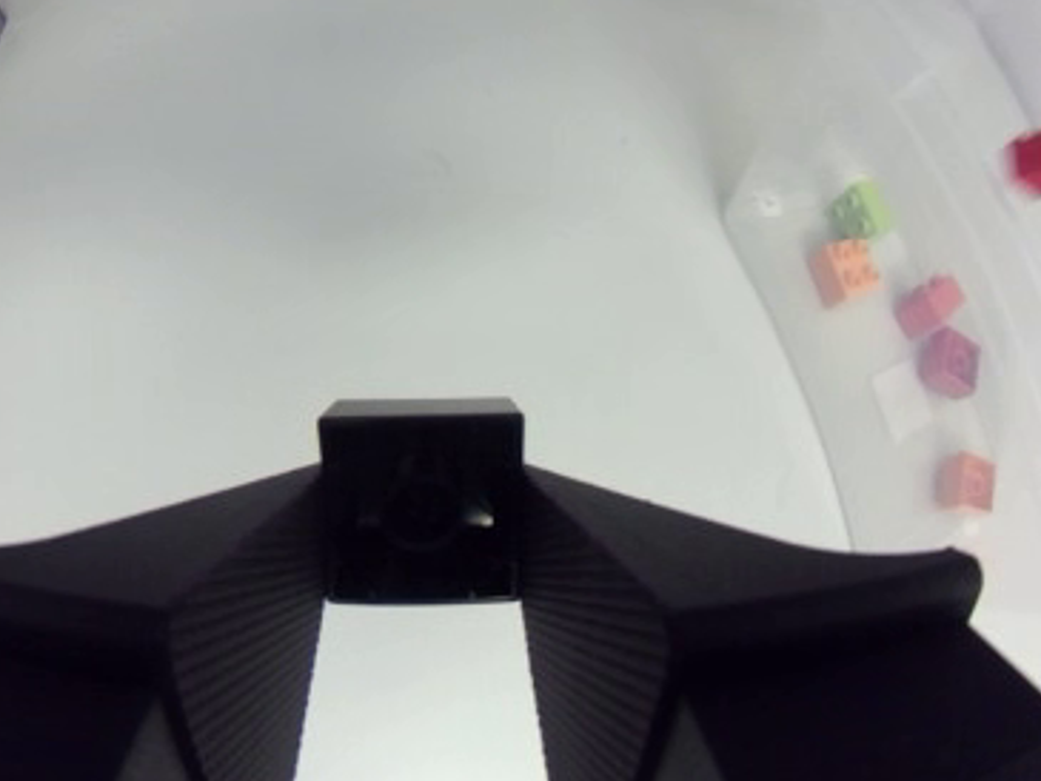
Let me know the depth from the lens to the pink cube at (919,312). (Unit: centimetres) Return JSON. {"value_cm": 19.2}
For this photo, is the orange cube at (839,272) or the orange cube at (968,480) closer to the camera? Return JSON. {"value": "orange cube at (968,480)"}
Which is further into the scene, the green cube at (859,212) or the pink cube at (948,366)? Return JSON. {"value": "green cube"}
